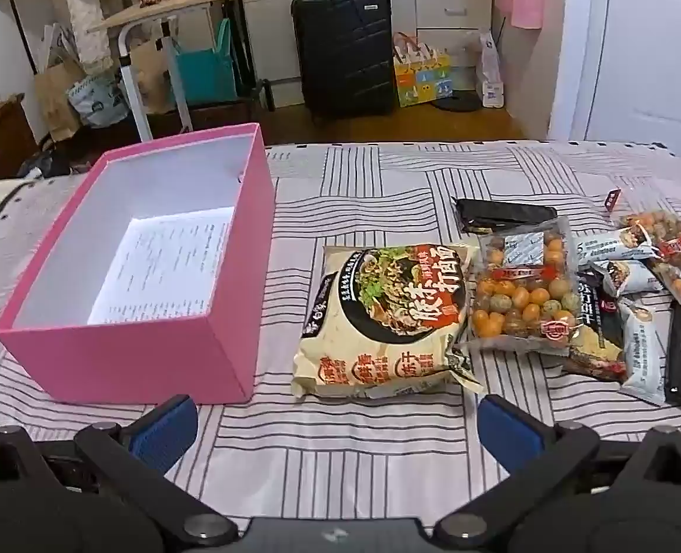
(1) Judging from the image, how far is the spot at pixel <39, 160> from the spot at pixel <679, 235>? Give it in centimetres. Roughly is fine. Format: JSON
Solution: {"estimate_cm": 150}
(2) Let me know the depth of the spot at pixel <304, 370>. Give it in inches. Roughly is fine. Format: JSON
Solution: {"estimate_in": 13}
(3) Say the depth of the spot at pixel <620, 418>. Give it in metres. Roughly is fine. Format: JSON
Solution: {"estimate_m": 0.29}
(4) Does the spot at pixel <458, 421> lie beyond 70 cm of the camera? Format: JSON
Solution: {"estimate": false}
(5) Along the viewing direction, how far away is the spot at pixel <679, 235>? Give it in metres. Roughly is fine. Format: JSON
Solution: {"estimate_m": 0.40}
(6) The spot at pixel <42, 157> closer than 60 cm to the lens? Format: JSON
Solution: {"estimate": false}
